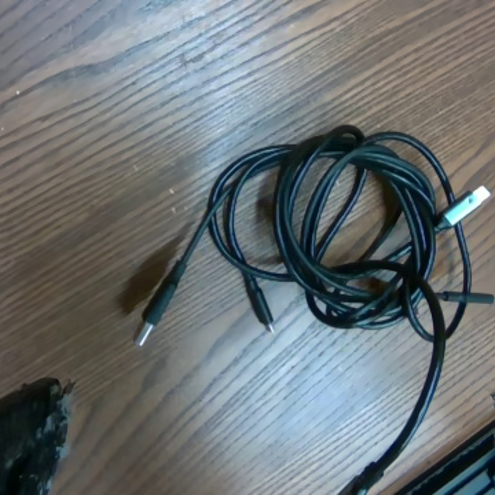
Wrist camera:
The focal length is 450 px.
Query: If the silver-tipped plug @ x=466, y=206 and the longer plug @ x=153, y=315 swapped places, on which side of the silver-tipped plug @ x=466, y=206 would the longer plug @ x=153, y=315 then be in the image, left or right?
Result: right
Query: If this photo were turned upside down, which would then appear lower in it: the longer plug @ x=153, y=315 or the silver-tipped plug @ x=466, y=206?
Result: the silver-tipped plug
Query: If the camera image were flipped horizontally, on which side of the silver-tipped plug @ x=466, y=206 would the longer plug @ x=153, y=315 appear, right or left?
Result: right
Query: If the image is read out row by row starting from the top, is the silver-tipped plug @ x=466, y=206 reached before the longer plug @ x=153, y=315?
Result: yes
